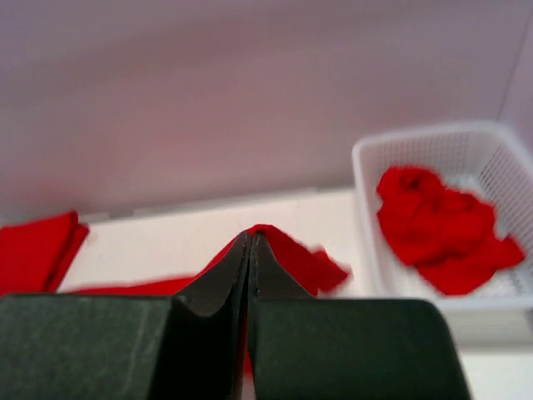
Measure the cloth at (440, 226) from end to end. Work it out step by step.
Real span ≈ 22.6 cm
Opposite edges: (402, 168), (480, 285)
Apparent span = √((480 − 402)² + (285 − 168)²) = 141 px
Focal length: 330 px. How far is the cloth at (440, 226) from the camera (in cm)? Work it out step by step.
Depth = focal length × real span / apparent span = 330 × 22.6 / 141 = 52.9 cm
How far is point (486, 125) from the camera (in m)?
0.582
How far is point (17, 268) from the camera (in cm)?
72.5
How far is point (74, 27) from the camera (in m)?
0.511
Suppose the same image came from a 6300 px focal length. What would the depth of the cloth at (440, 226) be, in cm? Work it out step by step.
Depth = focal length × real span / apparent span = 6300 × 22.6 / 141 = 1009.8 cm
